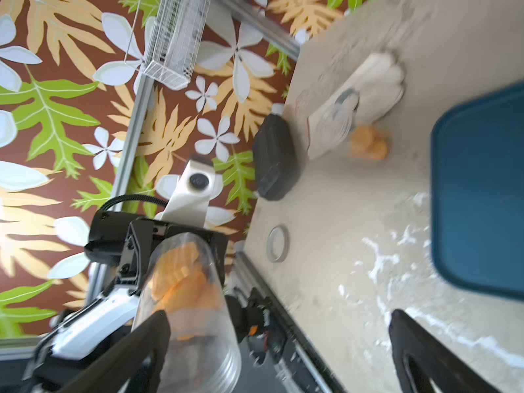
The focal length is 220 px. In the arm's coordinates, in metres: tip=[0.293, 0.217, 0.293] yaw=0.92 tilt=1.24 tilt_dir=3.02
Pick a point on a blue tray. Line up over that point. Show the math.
Blue tray: at (512, 140)
Spot straight below the gripper: (500, 326)
Gap right in the image ~ 0.076 m
Gap up in the image ~ 0.172 m
Image right, in the arm's axes = (cos(yaw), sin(yaw)) = (cos(0.92), sin(0.92)) = (0.606, 0.796)
Image up, in the arm's axes = (-sin(yaw), cos(yaw)) = (-0.796, 0.606)
Move = gap right * image right + gap up * image up = 0.076 * (0.606, 0.796) + 0.172 * (-0.796, 0.606) = (-0.091, 0.165) m
Goal = tip + move = (0.293, 0.217) + (-0.091, 0.165) = (0.202, 0.382) m
Length of the move = sqrt((-0.091)**2 + 0.165**2) = 0.188 m
Lined up before moving (within 0.02 m)? 0.188 >= 0.02, so no
